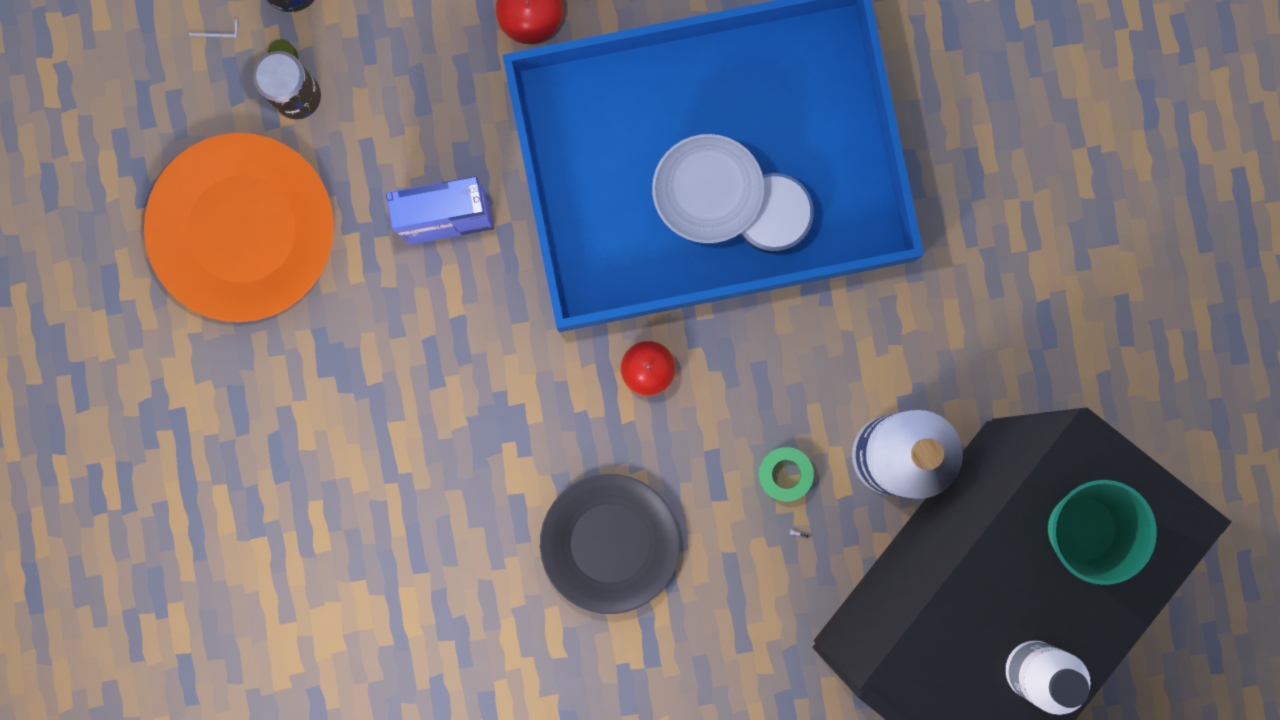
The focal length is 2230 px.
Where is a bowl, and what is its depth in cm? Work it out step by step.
Pixel: (708, 188)
Opposite edges: (652, 188), (763, 188)
Apparent size = 763 - 652 = 111 px
Actual size ≈ 12.0 cm
Depth = focal length * actual size / apparent size = 2230 * 12.0 / 111 = 241.1 cm
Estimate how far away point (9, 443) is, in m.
2.451
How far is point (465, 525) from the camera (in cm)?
244.7
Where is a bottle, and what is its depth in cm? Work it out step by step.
Pixel: (1048, 677)
Opposite edges: (1034, 704), (1061, 650)
Apparent size = sqrt((1061 - 1034)^2 + (704 - 650)^2) = 60 px
Actual size ≈ 4.8 cm
Depth = focal length * actual size / apparent size = 2230 * 4.8 / 60 = 178.4 cm
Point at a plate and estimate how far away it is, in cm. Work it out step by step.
Pixel: (238, 227)
Opposite edges: (172, 294), (305, 161)
Apparent size = sqrt((305 - 172)^2 + (294 - 161)^2) = 188 px
Actual size ≈ 20.5 cm
Depth = focal length * actual size / apparent size = 2230 * 20.5 / 188 = 243.2 cm
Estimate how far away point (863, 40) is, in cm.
245.8
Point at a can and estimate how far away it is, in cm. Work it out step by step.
Pixel: (287, 85)
Opposite edges: (270, 103), (304, 68)
Apparent size = sqrt((304 - 270)^2 + (103 - 68)^2) = 49 px
Actual size ≈ 5.1 cm
Depth = focal length * actual size / apparent size = 2230 * 5.1 / 49 = 232.1 cm
